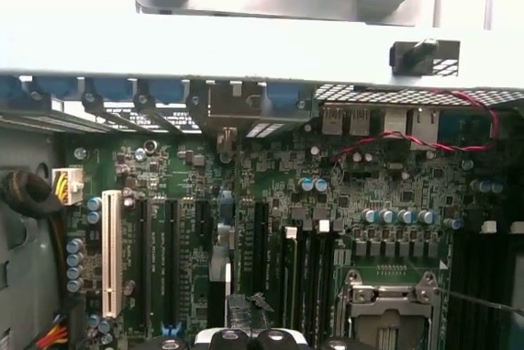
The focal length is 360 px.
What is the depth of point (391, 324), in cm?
25.9
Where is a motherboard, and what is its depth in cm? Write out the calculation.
Position in the image: (331, 224)
Edges: (69, 225), (452, 241)
Size in pixels = sqrt((452 - 69)^2 + (241 - 225)^2) = 383 px
True size: about 27.2 cm
Depth = focal length * true size / size in pixels = 360 * 27.2 / 383 = 25.6 cm
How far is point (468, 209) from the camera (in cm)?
25.4
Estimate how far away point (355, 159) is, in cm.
23.9
